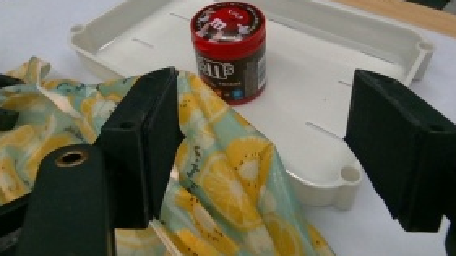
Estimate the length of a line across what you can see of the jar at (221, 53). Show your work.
Actual size ~ 6.0 cm
Edges: (196, 54), (265, 52)
Size in pixels = sqrt((265 - 196)**2 + (54 - 52)**2) = 69 px
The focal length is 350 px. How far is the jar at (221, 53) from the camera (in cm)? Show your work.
Distance from the camera = focal length * actual size / size in pixels = 350 * 6.0 / 69 = 30.4 cm
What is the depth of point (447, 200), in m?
0.07
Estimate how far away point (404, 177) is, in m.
0.08
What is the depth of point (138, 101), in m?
0.08
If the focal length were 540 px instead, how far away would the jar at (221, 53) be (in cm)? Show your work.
Distance from the camera = focal length * actual size / size in pixels = 540 * 6.0 / 69 = 47.0 cm
